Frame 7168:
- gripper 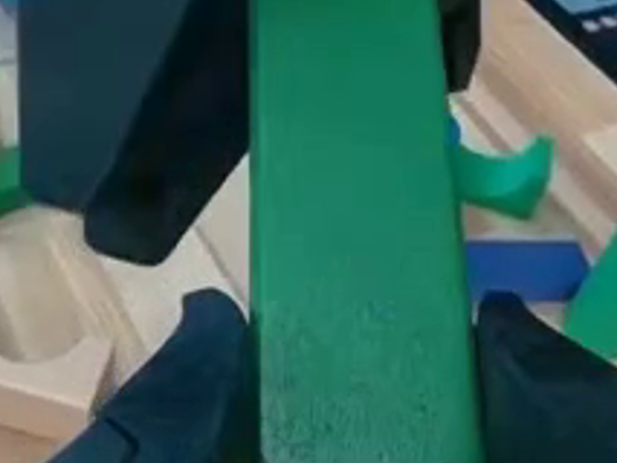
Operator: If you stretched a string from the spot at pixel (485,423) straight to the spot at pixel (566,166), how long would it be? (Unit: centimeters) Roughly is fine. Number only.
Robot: 41
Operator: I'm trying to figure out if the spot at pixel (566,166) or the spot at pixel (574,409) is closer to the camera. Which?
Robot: spot at pixel (574,409)
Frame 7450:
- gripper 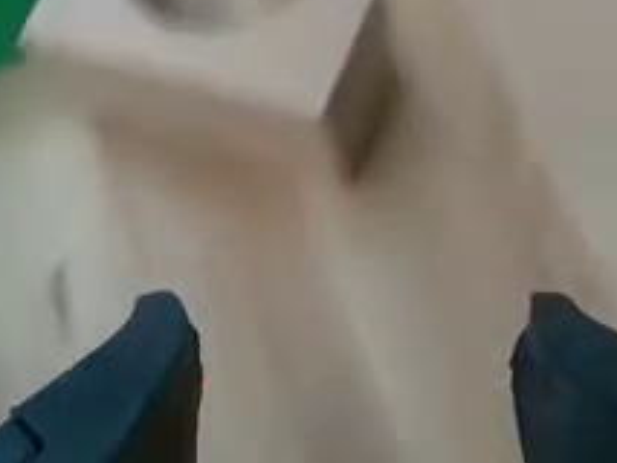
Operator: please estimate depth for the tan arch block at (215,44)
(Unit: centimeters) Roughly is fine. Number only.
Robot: 16
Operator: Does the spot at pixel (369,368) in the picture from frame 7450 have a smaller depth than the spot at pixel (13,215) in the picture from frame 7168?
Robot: Yes
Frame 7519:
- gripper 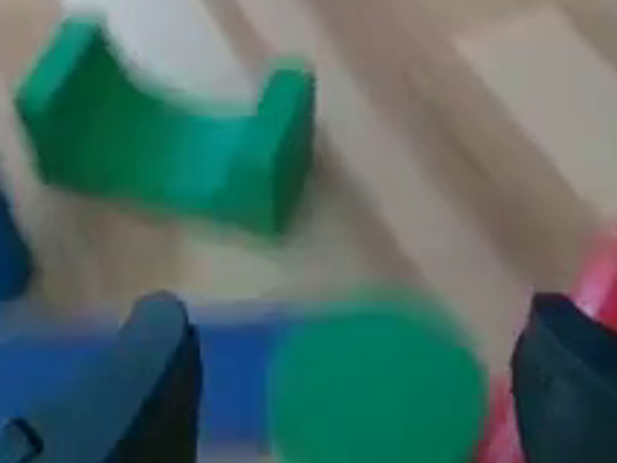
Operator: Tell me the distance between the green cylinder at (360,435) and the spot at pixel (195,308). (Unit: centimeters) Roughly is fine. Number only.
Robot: 8
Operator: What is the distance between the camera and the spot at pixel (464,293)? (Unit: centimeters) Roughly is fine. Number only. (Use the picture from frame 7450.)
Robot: 17
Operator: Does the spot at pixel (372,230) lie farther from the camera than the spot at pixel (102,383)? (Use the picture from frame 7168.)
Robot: No
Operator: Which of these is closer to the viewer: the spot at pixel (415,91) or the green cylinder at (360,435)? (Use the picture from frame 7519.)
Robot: green cylinder at (360,435)
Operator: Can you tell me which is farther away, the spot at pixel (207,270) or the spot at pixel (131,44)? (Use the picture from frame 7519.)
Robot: spot at pixel (131,44)
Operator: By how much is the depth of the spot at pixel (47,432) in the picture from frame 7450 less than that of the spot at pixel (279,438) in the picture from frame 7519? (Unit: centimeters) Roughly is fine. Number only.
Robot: 5
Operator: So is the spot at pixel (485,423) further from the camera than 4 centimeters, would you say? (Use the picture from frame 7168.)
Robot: Yes
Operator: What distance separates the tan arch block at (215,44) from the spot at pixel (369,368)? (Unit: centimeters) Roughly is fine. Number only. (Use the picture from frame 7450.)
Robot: 6
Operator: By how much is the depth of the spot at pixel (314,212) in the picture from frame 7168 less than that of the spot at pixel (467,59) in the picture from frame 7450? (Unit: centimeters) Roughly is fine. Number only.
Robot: 8
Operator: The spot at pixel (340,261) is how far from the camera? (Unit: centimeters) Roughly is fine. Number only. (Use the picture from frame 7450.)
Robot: 17
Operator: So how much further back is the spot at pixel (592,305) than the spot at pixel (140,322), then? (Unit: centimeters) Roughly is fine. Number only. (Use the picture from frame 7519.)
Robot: 7
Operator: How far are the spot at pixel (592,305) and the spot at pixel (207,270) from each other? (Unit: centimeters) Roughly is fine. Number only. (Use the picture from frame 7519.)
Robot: 8
